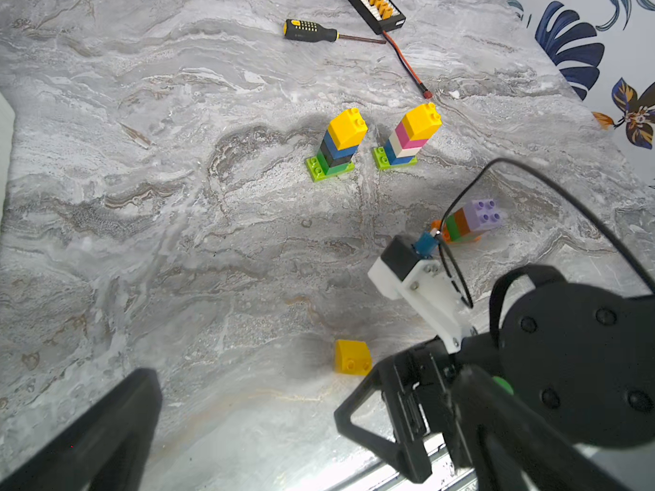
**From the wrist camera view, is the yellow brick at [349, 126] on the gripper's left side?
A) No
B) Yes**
A

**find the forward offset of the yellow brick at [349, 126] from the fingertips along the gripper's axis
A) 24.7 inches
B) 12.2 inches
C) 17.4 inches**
B

